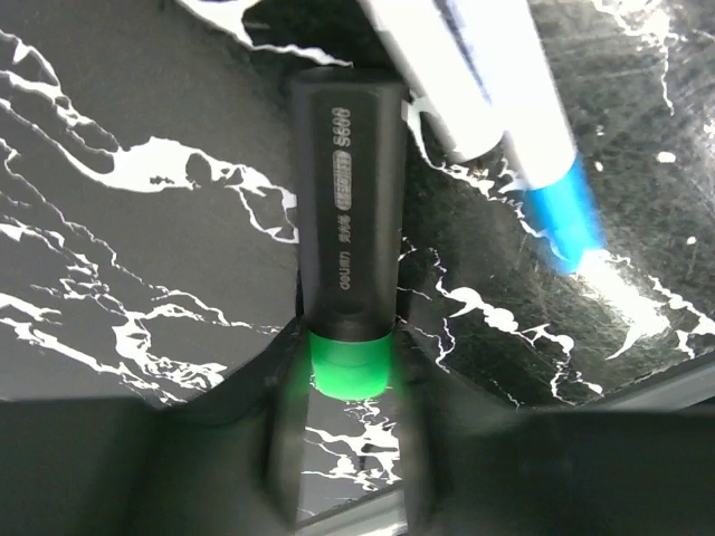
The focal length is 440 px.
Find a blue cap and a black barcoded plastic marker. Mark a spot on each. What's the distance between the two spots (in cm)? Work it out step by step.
Blue cap: pixel (564, 207), depth ≈ 10.9 cm
Black barcoded plastic marker: pixel (349, 125), depth ≈ 9.3 cm
Difference in the image plane ≈ 5.6 cm
Depth difference = 10.9 - 9.3 = 1.6 cm
Distance = √(difference in the image plane² + depth difference²) = √(5.6² + 1.6²) = 5.8 cm
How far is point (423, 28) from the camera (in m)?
0.085
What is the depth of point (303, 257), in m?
0.120
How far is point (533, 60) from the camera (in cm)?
8.8
